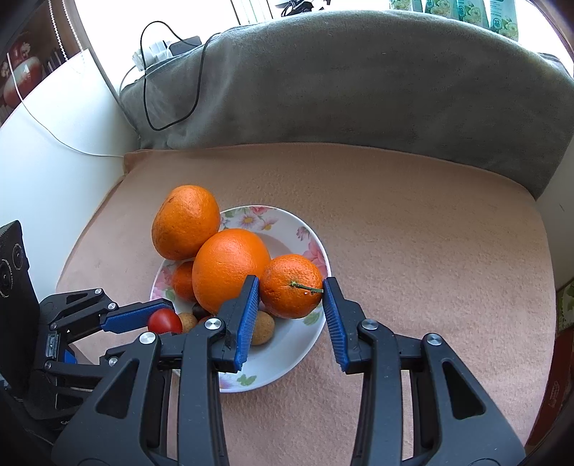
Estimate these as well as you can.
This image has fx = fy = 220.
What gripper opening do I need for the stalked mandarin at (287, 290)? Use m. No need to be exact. The stalked mandarin at (287, 290): about 0.03m.
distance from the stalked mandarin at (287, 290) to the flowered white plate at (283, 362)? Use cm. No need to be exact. That's roughly 6cm.
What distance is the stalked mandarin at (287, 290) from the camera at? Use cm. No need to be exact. 11cm.
